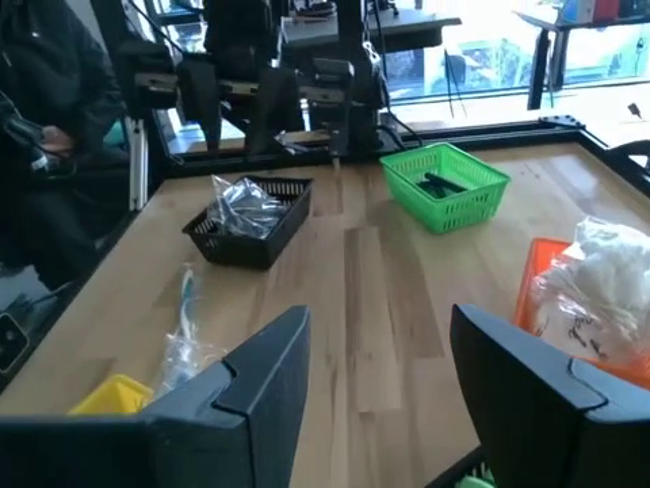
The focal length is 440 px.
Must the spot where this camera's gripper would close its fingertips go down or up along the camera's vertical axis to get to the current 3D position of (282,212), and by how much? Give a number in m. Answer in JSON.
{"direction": "up", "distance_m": 0.057}

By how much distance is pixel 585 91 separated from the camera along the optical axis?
3330 mm

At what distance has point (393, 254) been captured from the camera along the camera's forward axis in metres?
0.513

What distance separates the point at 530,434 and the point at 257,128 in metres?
0.310

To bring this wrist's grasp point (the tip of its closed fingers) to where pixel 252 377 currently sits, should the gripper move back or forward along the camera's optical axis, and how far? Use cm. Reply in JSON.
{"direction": "back", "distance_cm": 4.1}

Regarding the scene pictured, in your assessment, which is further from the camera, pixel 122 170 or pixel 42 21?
pixel 42 21

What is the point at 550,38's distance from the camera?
233.6 centimetres

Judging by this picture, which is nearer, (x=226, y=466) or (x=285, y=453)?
(x=226, y=466)

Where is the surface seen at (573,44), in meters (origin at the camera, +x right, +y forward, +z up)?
(1.845, 3.128, 1.484)

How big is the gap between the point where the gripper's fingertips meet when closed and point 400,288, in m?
0.361

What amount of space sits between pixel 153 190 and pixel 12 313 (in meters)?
0.350

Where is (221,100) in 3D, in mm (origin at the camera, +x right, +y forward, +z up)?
(-85, 363, 118)

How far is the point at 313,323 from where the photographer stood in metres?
0.432

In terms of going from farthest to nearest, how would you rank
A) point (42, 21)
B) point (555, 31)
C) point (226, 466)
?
point (555, 31) > point (42, 21) > point (226, 466)

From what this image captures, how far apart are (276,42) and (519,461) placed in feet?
1.186

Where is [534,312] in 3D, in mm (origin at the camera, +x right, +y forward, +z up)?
(170, 346, -55)

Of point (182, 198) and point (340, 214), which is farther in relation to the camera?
point (182, 198)

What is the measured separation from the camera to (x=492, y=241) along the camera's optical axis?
0.511m

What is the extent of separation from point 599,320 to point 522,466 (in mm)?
317

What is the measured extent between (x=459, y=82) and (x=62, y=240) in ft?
9.962

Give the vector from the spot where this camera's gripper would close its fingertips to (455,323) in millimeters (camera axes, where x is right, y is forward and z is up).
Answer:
(15, -8, 0)

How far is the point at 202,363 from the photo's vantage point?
1.330 feet

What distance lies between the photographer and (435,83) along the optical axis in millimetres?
3385

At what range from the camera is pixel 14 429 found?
3.5 cm

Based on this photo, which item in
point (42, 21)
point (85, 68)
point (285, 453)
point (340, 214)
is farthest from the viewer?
point (85, 68)

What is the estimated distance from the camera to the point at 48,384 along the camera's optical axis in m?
0.407

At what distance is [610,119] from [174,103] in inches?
131.57
